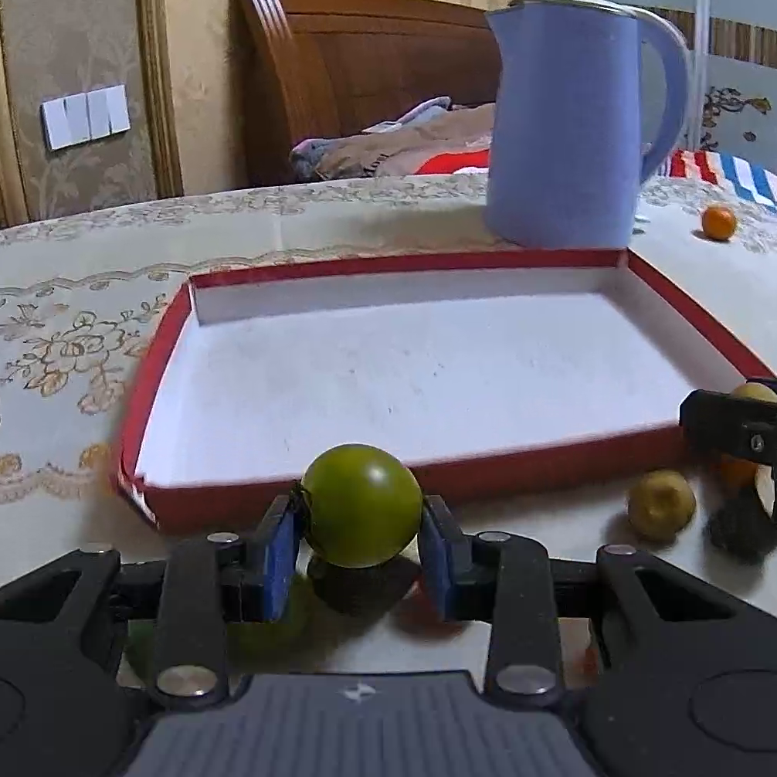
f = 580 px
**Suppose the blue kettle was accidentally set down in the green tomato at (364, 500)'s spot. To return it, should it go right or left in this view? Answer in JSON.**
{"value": "right"}

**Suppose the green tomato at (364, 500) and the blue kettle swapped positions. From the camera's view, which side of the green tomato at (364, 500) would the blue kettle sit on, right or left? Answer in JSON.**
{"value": "left"}

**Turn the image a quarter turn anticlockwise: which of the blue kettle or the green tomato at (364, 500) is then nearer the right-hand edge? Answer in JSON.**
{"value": "the green tomato"}

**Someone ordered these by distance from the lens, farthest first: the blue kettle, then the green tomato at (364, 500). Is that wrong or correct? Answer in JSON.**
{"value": "correct"}

